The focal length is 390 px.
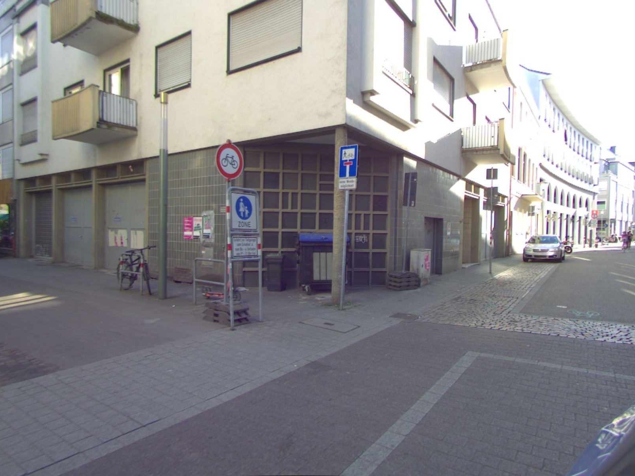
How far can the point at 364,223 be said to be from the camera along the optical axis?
1080 cm

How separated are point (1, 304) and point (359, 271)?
322 inches

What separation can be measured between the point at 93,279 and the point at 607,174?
288 feet

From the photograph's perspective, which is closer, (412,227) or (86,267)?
(412,227)

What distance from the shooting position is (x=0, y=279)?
11.6 metres

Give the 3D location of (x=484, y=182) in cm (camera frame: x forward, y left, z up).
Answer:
(1833, -761, 244)

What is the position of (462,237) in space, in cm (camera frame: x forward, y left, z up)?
(1592, -573, 2)

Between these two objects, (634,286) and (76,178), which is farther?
(76,178)

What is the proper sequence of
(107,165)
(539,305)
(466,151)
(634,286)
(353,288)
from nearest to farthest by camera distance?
(539,305) < (353,288) < (634,286) < (107,165) < (466,151)

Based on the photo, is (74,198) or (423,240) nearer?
(423,240)

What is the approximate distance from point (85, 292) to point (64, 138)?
6.43 metres

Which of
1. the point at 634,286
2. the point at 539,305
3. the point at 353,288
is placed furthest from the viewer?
the point at 634,286

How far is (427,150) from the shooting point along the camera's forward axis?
11978 millimetres

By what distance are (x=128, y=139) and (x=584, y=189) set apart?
63370 mm

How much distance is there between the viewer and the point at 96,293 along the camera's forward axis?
30.0 feet

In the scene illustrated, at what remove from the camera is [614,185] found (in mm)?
74207

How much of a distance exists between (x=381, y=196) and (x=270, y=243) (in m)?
3.27

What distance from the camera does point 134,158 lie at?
12.5 meters

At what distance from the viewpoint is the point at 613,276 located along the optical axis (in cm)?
1350

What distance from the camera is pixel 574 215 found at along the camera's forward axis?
5420 centimetres

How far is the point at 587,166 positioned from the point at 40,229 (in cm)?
6738

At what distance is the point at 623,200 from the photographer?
261 ft

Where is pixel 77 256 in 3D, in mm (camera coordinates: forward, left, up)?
(15957, 10009, -730)
